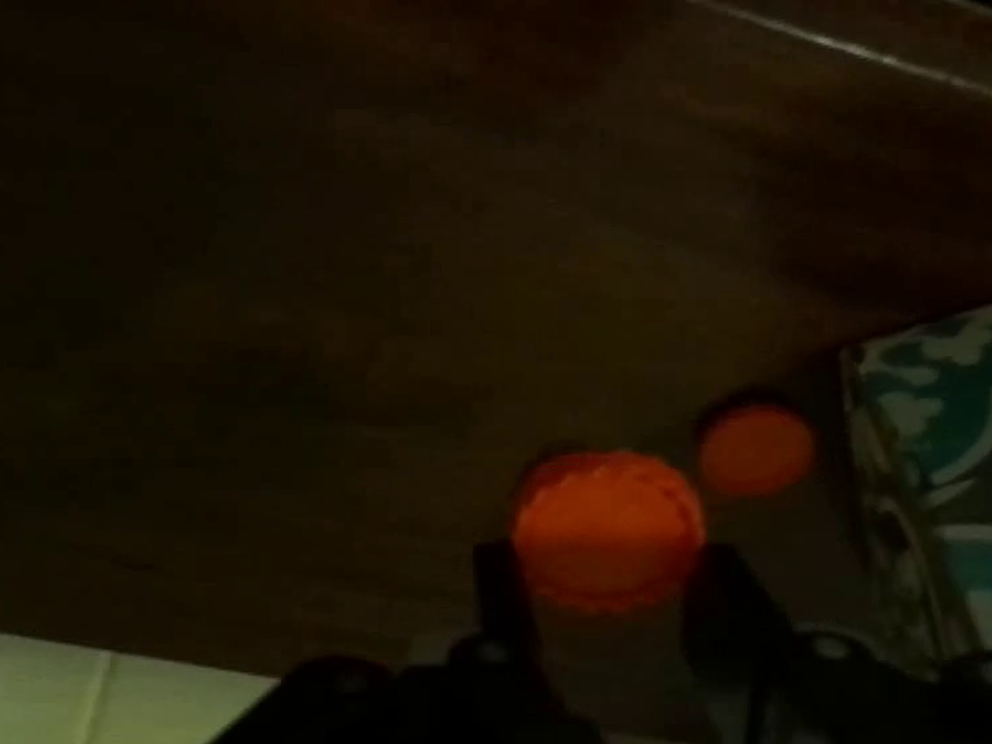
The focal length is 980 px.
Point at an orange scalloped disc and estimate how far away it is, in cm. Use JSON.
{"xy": [610, 507], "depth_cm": 16.0}
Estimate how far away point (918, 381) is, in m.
0.24
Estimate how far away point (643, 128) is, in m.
0.22
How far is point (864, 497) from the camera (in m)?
0.26
